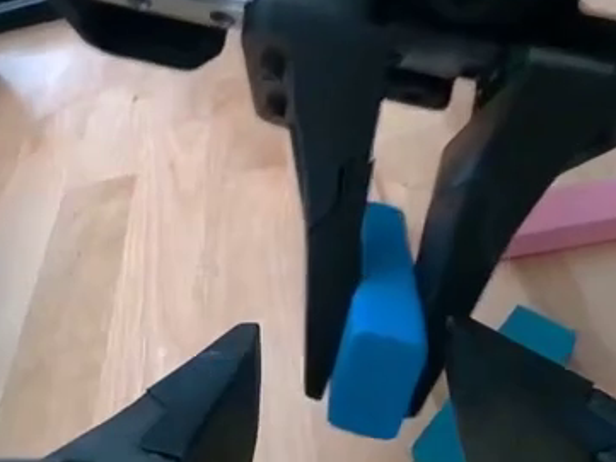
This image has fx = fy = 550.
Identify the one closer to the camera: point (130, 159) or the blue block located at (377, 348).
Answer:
Should be the blue block located at (377, 348).
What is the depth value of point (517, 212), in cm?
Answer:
The depth is 11.4cm.
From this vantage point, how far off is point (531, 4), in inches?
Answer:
Looks like 4.1in.
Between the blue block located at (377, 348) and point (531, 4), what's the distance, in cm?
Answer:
Roughly 7.0cm in a straight line.
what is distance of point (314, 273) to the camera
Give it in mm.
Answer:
Estimated at 113mm.
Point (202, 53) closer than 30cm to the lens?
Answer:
yep
